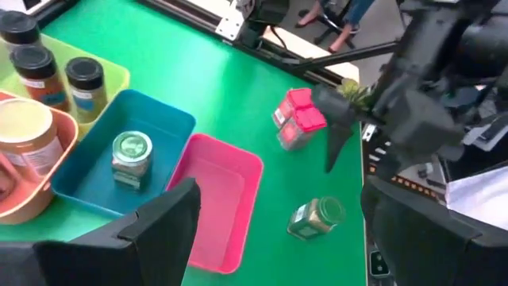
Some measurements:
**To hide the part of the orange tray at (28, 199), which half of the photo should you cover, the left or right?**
left

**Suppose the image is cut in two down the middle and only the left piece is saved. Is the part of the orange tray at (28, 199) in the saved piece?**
yes

